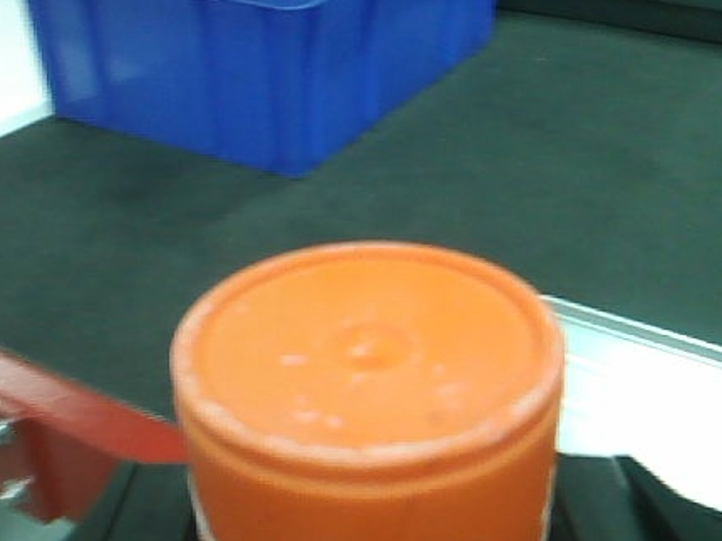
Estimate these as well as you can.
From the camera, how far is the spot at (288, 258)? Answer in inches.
The spot at (288, 258) sits about 4.3 in away.
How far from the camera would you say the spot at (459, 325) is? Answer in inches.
About 3.7 in from the camera.
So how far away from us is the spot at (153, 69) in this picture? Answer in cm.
Maybe 73.8 cm.
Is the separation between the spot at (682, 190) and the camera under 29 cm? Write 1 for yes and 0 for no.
0
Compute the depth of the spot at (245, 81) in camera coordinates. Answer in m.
The spot at (245, 81) sits about 0.689 m away.
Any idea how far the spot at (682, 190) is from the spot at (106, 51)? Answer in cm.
That's roughly 52.8 cm.
